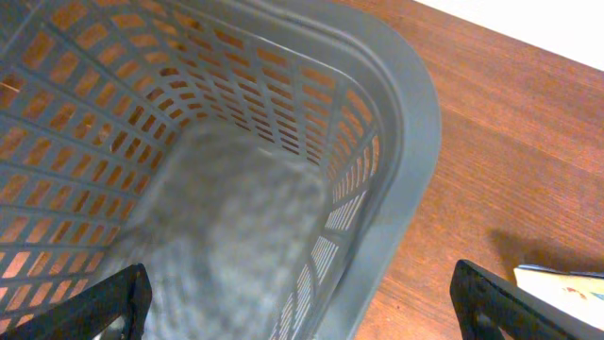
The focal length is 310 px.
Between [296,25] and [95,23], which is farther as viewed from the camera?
[95,23]

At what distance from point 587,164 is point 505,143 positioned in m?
0.107

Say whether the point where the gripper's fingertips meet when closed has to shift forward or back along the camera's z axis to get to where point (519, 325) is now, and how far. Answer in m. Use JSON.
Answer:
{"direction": "back", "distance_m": 0.032}

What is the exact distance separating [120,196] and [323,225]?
9.78 inches

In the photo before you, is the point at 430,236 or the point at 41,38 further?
the point at 430,236

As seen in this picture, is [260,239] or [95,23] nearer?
[95,23]

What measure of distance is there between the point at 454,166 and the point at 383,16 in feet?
0.855

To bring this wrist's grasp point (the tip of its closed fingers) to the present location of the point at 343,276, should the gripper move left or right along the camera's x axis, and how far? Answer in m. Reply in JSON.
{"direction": "right", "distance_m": 0.018}

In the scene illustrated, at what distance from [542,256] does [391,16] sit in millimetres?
402

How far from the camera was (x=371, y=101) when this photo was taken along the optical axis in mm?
169

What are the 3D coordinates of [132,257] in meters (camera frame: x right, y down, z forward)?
(-0.222, 0.112, 0.395)

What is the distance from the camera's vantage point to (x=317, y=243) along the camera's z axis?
1.185ft

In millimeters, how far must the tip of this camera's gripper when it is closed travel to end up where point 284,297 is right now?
298

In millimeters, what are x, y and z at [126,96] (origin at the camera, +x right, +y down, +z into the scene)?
(-183, -77, 316)

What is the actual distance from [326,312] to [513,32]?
20.34 inches

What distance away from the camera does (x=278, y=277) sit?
0.375 metres

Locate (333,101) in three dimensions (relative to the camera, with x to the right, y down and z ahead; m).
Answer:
(0.021, -0.048, 0.212)

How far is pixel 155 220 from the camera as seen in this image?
403 millimetres

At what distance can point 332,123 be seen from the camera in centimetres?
24.8

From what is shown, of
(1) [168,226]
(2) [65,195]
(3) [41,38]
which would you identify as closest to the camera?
(3) [41,38]

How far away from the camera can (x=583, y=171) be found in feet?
1.335

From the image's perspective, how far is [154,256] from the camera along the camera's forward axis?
1.290ft

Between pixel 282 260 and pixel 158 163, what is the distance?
206mm

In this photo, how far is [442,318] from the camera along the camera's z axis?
380mm

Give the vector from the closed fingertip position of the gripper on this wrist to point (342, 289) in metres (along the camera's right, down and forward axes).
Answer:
(0.018, 0.017, 0.036)

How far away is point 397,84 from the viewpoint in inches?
5.86

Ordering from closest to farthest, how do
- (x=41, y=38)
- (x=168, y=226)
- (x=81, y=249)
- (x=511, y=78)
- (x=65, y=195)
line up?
(x=41, y=38) < (x=65, y=195) < (x=81, y=249) < (x=168, y=226) < (x=511, y=78)
